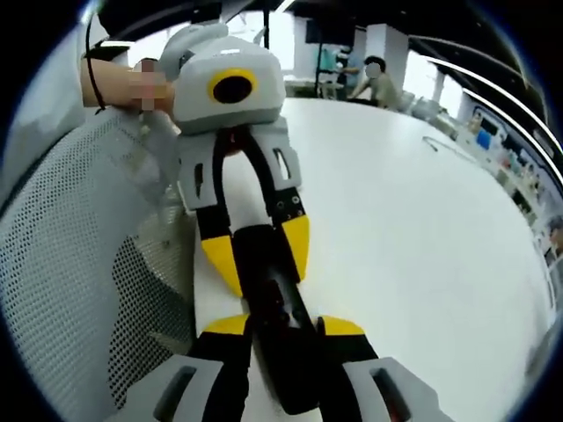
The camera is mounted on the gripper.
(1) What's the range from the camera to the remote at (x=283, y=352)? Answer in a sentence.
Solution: From where the picture was taken, the remote at (x=283, y=352) is about 8.7 centimetres away.
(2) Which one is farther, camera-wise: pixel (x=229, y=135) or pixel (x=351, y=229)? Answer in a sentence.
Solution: Ranking pixel (x=229, y=135) and pixel (x=351, y=229) by depth, the farther comes out as pixel (x=351, y=229).
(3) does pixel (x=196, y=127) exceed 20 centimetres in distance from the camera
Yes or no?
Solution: no
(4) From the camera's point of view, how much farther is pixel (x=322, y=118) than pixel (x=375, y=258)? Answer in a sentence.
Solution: From the camera, pixel (x=322, y=118) is more distant than pixel (x=375, y=258) by 28.6 centimetres.
